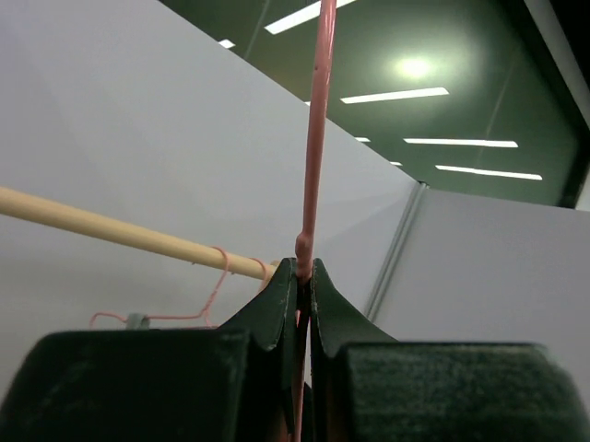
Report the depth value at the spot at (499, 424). About 0.029m
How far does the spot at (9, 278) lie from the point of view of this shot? About 0.600m
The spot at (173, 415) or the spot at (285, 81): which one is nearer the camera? The spot at (173, 415)
